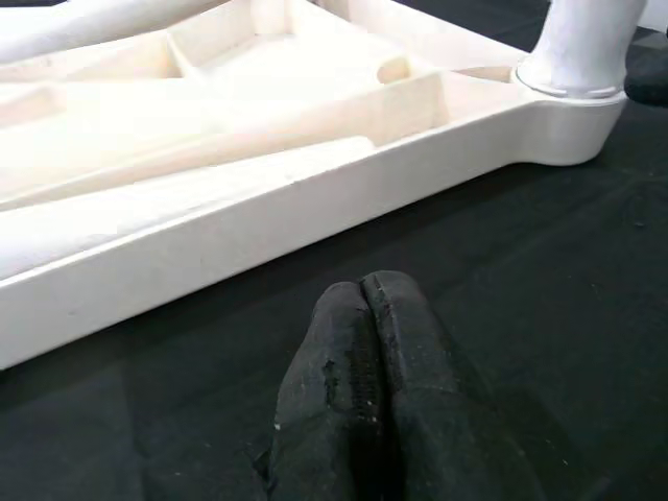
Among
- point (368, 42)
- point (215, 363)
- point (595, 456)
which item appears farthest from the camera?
point (368, 42)

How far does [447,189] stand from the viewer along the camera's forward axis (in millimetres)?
213

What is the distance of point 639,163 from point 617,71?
5.6 cm

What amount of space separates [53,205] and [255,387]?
0.103 m

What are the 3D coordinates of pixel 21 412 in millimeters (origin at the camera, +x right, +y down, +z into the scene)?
(-109, 55, 147)

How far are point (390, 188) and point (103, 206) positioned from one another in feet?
0.382

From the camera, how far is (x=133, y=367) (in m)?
0.156

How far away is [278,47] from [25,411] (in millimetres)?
276

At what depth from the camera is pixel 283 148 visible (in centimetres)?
20.4

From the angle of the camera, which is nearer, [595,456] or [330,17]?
[595,456]

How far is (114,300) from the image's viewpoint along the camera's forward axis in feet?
0.514

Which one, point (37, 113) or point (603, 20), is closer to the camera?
point (603, 20)

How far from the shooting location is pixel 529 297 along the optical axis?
16.7 centimetres

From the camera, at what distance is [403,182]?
191mm

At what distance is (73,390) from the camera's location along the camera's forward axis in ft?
0.497

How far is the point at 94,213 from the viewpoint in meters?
0.159

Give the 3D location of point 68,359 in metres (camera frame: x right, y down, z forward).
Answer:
(-0.102, 0.040, 0.162)

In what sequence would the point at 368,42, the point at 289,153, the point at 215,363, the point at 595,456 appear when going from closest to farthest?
1. the point at 595,456
2. the point at 215,363
3. the point at 289,153
4. the point at 368,42

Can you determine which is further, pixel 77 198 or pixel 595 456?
pixel 77 198

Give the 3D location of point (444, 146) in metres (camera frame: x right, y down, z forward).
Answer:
(0.048, -0.048, 0.190)

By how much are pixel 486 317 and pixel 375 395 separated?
11.4 cm

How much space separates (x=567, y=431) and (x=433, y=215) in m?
0.104

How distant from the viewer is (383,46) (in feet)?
0.793
